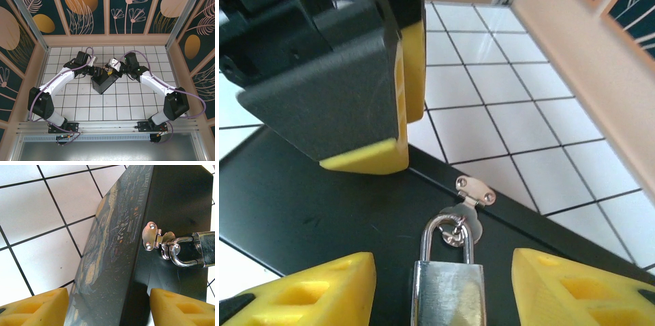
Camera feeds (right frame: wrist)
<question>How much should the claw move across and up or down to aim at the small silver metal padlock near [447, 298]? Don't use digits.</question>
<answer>right by two millimetres, then down by eighteen millimetres</answer>
